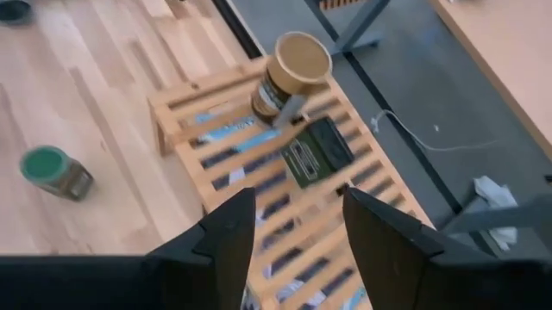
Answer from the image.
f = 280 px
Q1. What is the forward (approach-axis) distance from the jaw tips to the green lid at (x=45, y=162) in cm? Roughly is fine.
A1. Around 20 centimeters.

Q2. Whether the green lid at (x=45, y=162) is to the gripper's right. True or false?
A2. False.

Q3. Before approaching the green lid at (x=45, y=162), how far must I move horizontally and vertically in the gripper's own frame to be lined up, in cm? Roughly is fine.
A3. 27 centimeters to the left, 7 centimeters down.

